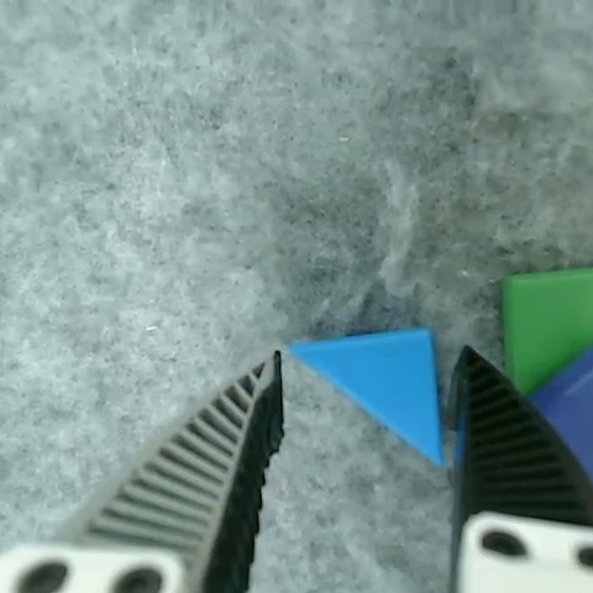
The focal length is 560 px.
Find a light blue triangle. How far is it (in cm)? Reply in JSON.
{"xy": [386, 371], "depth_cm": 12.9}
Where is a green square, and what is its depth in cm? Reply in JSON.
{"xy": [556, 311], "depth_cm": 12.8}
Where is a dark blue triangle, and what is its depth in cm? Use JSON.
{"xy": [575, 402], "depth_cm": 12.2}
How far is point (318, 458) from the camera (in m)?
0.143
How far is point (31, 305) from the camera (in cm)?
13.3
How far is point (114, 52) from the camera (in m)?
0.125
